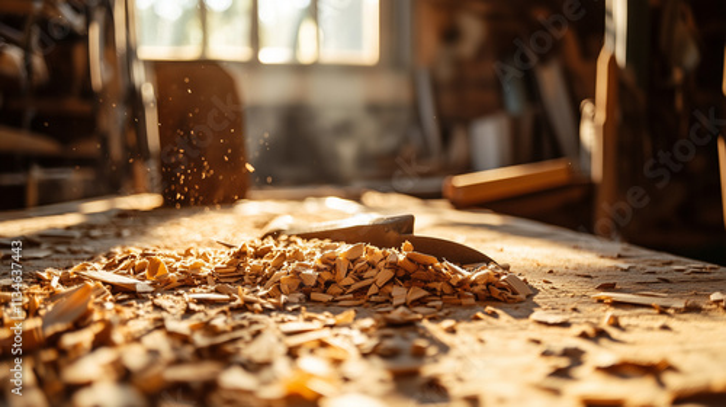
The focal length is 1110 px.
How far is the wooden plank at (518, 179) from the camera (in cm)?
232.9
